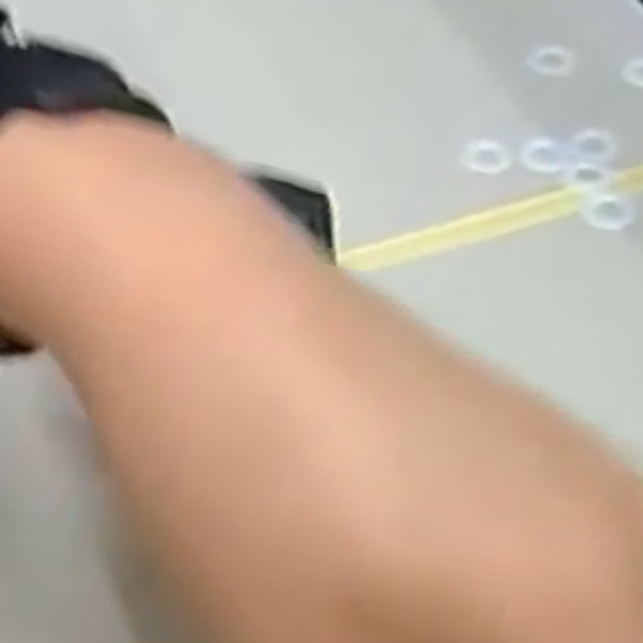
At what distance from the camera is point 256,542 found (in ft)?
0.551

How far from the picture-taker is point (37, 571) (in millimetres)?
277

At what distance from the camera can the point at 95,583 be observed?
0.275 metres

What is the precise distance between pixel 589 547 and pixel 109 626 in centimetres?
13.5

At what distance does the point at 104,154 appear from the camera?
19.5cm

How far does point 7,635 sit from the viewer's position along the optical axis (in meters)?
0.268

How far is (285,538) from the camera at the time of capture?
0.544ft

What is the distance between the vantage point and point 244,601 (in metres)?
0.171

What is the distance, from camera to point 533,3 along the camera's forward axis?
0.413 metres

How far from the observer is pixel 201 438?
0.171 meters

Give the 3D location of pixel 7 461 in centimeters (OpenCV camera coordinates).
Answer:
(-7.2, 3.2, 29.6)

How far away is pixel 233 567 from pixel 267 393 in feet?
0.077

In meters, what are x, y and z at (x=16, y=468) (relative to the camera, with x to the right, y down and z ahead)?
(-0.070, 0.034, 0.294)

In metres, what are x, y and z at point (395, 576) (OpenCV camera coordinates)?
(0.009, 0.032, 0.161)

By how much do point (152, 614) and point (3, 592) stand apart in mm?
34

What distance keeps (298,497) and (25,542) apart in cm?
13.5
